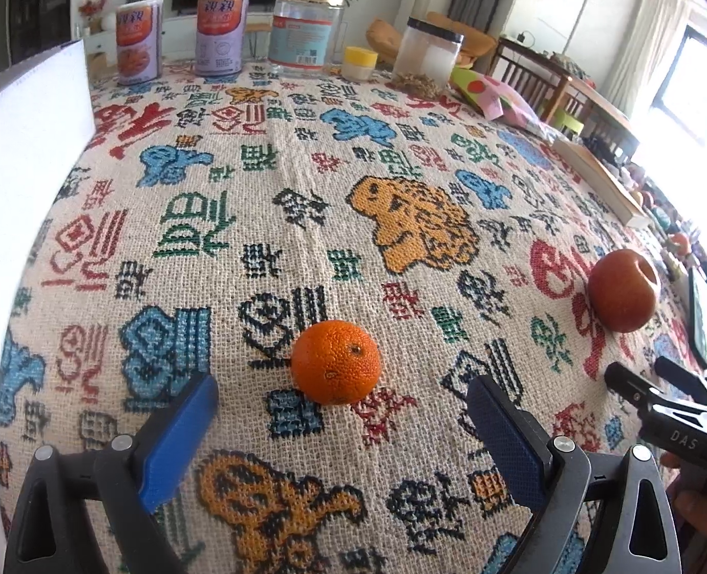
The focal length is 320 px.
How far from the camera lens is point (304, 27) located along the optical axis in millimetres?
280

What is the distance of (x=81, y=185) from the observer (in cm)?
15.5

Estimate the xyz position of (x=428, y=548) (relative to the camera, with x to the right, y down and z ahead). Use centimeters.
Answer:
(3.1, 10.2, 9.0)

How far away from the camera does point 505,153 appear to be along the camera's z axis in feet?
1.099

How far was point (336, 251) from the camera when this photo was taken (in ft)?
0.555

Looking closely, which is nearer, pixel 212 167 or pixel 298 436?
pixel 298 436

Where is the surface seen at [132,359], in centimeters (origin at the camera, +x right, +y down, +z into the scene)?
(-9.3, 3.1, 10.7)

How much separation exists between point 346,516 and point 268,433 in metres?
0.044

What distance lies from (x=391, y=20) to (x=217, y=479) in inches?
118.62

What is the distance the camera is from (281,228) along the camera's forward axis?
170mm

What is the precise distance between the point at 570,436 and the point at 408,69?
18.27 inches

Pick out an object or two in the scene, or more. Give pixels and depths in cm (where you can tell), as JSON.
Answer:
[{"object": "red apple", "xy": [623, 290]}, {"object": "patterned woven cloth", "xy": [221, 216], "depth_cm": 16.7}, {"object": "small yellow-lidded pot", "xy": [361, 64], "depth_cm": 35.2}, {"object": "clear glass jar", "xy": [308, 30]}, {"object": "white board", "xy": [2, 194]}, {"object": "black-lidded plastic jar", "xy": [428, 59], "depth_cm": 35.0}]

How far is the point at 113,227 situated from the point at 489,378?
0.667 feet

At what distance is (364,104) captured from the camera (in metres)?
0.320

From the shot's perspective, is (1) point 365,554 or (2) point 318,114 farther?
(2) point 318,114

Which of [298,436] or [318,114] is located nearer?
[298,436]

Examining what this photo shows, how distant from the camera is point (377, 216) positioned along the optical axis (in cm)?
19.4

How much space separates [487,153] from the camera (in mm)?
317
